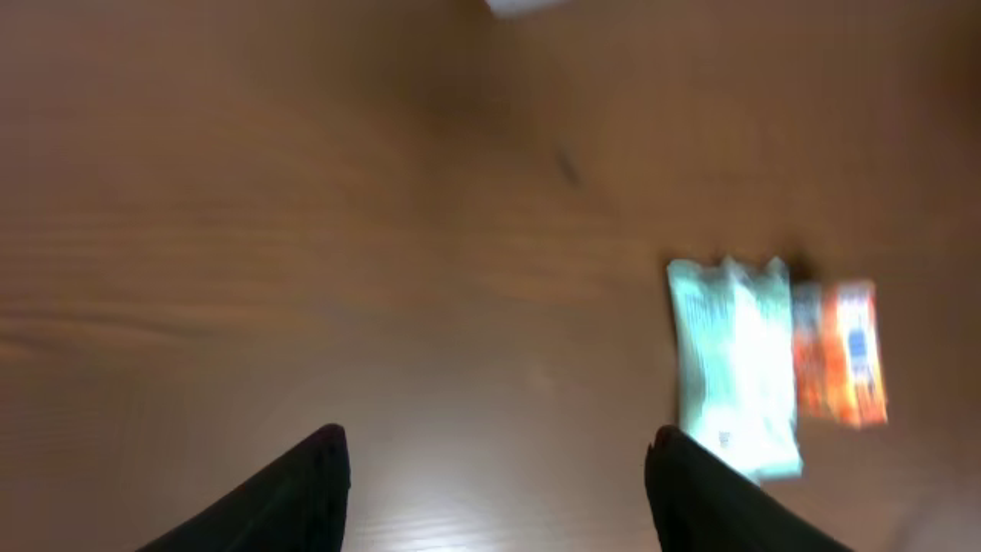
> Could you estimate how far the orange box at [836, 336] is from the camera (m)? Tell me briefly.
Along the camera's viewing axis, the orange box at [836, 336] is 0.30 m out.
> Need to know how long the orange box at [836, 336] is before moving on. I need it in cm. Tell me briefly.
The true length of the orange box at [836, 336], not its pixel size, is 8 cm.
